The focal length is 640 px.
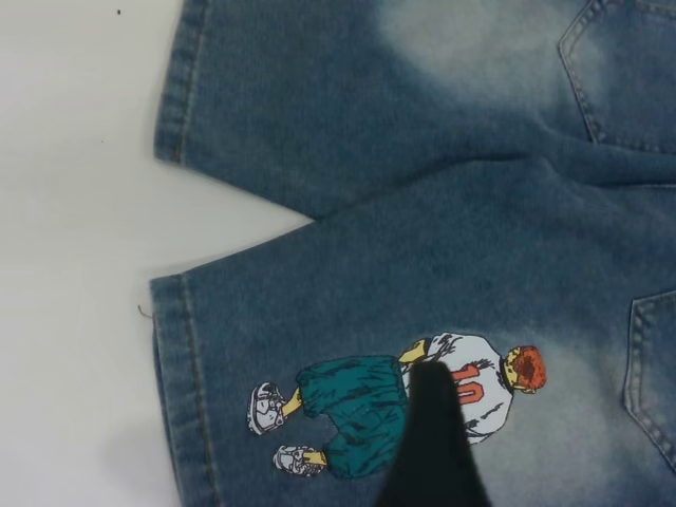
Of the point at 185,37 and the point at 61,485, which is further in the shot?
the point at 185,37

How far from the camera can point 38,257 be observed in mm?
326

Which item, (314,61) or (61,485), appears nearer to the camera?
(61,485)

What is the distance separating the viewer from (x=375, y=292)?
0.357 metres

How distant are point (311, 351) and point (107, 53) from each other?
0.674 ft

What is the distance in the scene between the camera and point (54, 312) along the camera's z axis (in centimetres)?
31.9

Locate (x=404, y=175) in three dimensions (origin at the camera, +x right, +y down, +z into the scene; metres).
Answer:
(0.035, -0.050, 0.382)

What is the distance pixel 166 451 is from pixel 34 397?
66 mm

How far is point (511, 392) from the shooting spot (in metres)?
0.355

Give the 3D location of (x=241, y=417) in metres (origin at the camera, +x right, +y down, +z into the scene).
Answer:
(-0.051, 0.078, 0.321)

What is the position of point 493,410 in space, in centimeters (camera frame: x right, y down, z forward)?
(8.0, 8.1, 35.0)

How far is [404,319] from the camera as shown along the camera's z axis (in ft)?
1.166

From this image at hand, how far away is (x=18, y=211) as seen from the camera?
33.1cm

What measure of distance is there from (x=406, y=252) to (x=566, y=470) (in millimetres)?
144

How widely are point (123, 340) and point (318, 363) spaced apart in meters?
0.098

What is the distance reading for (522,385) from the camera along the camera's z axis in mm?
357

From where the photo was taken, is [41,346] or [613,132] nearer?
[41,346]

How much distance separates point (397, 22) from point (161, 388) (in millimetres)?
263

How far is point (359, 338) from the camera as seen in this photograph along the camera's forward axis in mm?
347

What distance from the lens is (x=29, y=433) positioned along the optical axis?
0.979ft

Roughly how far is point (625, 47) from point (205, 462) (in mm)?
366
